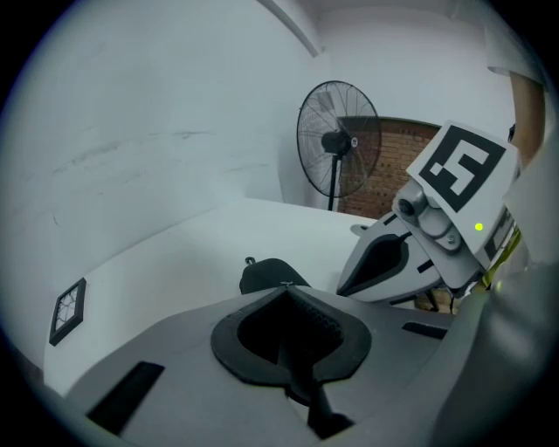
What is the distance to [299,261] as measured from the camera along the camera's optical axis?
0.23 m

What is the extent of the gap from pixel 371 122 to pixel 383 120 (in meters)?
0.62

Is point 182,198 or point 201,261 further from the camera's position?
point 182,198

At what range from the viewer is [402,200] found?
94 millimetres

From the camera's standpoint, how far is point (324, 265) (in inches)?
8.48

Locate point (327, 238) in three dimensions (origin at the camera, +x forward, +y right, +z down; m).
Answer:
(0.286, 0.100, 0.036)

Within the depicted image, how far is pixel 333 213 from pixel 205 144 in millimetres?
511

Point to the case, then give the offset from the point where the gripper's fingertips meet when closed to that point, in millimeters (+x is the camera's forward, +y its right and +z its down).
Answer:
[263, 275], offset (32, -31, 6)

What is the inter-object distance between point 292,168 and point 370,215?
130.3cm

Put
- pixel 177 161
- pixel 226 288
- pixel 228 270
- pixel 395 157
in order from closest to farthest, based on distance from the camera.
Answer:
pixel 226 288 → pixel 228 270 → pixel 177 161 → pixel 395 157

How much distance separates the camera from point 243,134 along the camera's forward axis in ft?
1.70

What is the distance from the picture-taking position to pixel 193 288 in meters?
0.17

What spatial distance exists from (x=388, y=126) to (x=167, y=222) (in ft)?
6.37

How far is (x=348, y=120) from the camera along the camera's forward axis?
716mm

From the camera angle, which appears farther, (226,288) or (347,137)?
(347,137)

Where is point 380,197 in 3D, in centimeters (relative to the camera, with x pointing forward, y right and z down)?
(140.2, 119.5, -31.2)

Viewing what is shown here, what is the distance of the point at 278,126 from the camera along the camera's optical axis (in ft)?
2.27

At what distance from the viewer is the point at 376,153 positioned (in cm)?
86.7
